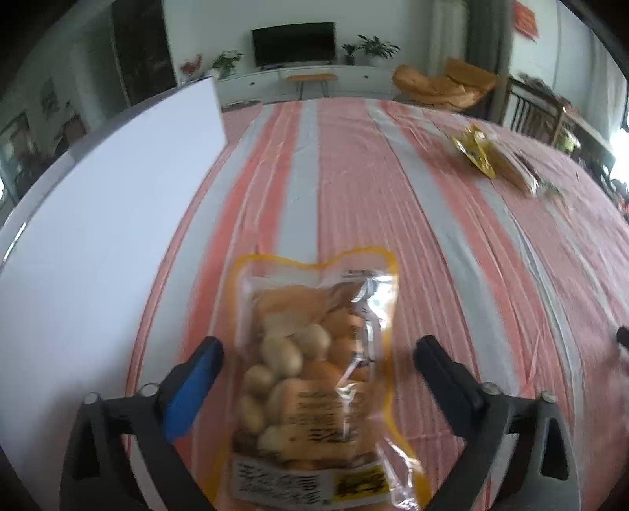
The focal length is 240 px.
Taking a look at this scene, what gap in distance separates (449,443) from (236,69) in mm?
3282

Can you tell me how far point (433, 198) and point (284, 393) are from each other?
0.658 ft

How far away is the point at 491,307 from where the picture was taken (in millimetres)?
129

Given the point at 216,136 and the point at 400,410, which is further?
the point at 216,136

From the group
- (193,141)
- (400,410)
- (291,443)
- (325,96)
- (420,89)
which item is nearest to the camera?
(291,443)

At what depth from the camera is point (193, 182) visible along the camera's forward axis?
21.0 cm

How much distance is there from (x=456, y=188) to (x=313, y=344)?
0.215 meters

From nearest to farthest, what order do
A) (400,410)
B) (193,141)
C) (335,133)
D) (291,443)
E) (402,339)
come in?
1. (291,443)
2. (400,410)
3. (402,339)
4. (193,141)
5. (335,133)

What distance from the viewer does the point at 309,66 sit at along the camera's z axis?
1923mm

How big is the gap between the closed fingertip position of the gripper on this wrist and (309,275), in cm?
3.8

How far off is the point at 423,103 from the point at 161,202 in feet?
6.460

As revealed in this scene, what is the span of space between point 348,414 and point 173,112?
9.90 inches

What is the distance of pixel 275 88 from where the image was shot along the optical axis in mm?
2104

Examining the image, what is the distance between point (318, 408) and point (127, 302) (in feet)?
0.436

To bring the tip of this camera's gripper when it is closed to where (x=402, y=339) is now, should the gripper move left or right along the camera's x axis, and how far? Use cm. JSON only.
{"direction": "right", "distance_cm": 4.7}

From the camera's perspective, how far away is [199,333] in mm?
129

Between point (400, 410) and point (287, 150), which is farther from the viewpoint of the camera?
point (287, 150)

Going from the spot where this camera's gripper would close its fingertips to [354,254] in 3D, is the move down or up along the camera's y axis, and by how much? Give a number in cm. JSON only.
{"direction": "up", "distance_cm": 4.5}

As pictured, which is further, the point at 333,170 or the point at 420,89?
the point at 420,89

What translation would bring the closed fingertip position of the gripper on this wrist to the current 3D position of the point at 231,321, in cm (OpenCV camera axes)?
(-5.0, -0.5, 0.3)

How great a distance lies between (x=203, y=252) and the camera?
167 millimetres

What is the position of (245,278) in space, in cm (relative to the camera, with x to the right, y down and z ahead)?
(-4.7, 0.6, 15.2)

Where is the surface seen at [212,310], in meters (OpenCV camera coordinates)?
(-0.065, 0.025, 0.138)

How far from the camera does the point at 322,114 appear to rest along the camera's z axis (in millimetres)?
350

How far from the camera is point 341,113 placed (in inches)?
13.78

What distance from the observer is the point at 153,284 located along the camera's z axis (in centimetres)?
15.0

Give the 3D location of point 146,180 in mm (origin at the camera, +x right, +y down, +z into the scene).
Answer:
(-126, -65, 135)
